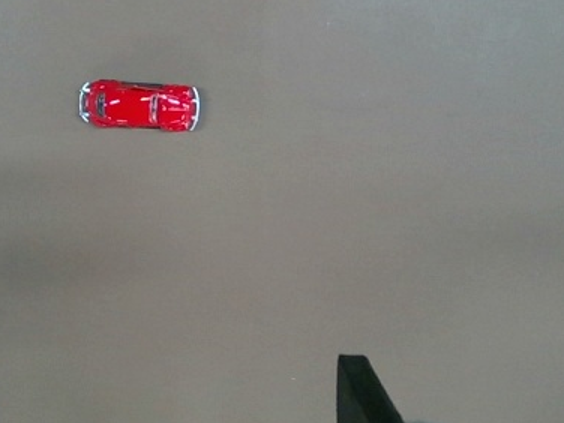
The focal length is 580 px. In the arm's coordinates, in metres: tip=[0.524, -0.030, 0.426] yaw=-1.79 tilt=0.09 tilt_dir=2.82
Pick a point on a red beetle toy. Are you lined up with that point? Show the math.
Red beetle toy: at (140, 104)
Where the gripper would land: (199, 136)
Offset right in the image ~ -0.054 m
Offset up in the image ~ 0.037 m
Image right, in the arm's axes = (cos(yaw), sin(yaw)) = (cos(-1.79), sin(-1.79)) = (-0.217, -0.976)
Image up, in the arm's axes = (-sin(yaw), cos(yaw)) = (0.976, -0.217)
Move = offset right * image right + offset up * image up = -0.054 * (-0.217, -0.976) + 0.037 * (0.976, -0.217) = (0.048, 0.045) m
New position = tip + move = (0.524, -0.030) + (0.048, 0.045) = (0.572, 0.015) m
Length of the move = sqrt(0.048**2 + 0.045**2) = 0.066 m
Lined up (within 0.02 m)? 0.066 >= 0.02, so no
